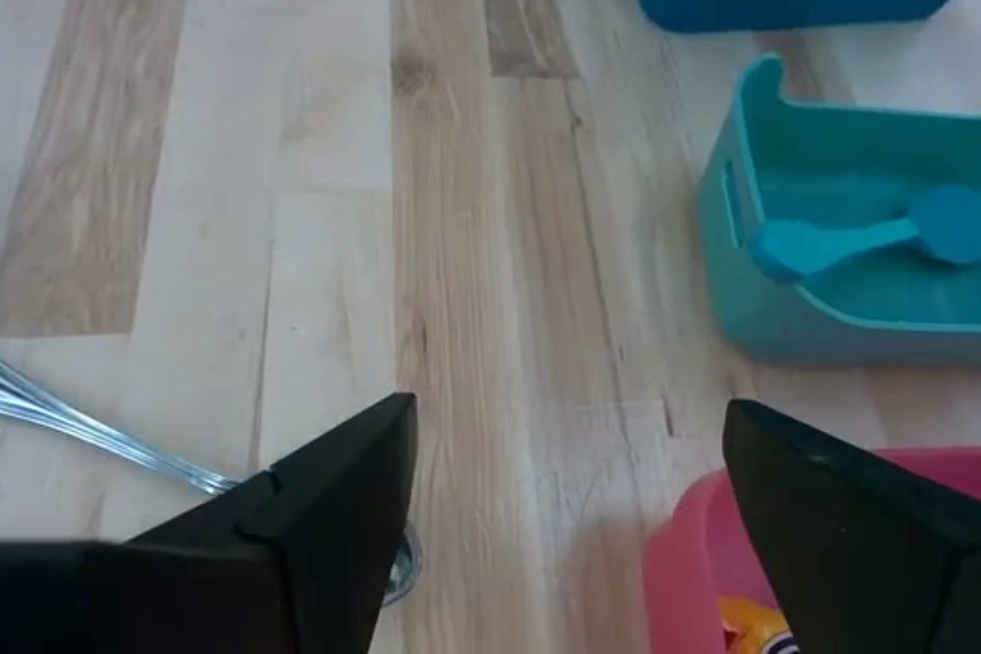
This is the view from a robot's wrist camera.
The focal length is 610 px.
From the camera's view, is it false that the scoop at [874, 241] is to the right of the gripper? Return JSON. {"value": "no"}
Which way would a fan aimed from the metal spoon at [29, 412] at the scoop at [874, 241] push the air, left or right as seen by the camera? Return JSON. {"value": "right"}
